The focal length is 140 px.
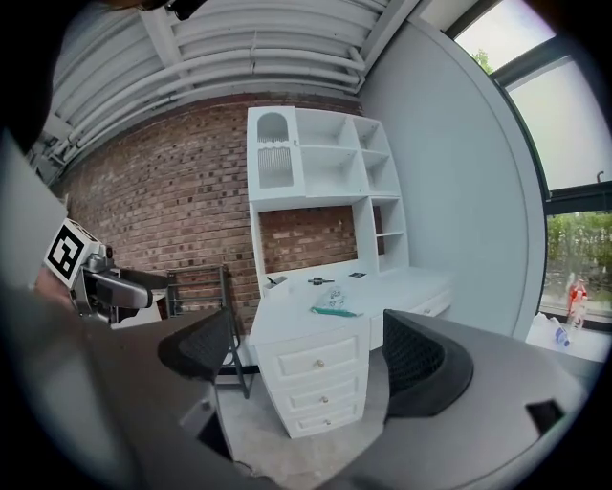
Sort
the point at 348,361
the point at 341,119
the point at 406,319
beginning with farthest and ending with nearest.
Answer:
the point at 341,119 → the point at 348,361 → the point at 406,319

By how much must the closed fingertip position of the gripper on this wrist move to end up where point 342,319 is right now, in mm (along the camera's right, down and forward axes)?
(130, 203, 334)

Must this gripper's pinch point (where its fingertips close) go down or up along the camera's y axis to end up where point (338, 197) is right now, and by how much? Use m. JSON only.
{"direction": "up", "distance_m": 0.325}

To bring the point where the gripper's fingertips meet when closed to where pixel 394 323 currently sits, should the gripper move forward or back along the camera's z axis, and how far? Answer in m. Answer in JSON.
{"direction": "back", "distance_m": 0.039}

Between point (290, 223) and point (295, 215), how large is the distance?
7.3 centimetres

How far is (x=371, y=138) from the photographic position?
101.3 cm

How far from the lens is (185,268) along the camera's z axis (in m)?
0.893

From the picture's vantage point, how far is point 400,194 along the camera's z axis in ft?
2.940

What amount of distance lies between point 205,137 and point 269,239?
106.2 centimetres

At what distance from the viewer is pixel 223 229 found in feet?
3.157

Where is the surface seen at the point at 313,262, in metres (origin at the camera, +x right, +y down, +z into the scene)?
(0.055, 0.155, 1.096)

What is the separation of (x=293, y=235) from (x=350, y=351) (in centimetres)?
81.2

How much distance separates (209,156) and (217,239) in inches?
26.91

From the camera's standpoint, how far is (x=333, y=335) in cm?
41.7

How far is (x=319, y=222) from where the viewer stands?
43.73 inches

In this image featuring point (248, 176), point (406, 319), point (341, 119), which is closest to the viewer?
point (406, 319)

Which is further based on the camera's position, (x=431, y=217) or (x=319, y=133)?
(x=319, y=133)

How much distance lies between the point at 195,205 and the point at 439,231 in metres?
1.691

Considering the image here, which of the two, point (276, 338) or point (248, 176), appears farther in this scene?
point (248, 176)

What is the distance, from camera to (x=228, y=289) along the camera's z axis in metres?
0.963

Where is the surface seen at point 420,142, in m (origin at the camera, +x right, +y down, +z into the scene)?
(0.788, -0.692, 0.719)

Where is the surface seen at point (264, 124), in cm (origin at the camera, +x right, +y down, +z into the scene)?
(-26.2, -74.3, 74.7)

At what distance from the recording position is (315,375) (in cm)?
40.7

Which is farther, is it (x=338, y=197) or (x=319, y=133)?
(x=319, y=133)

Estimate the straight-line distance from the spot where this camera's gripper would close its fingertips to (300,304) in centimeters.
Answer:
53.8

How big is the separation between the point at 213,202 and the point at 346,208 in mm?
1045

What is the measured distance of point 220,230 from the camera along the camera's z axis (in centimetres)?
95.8
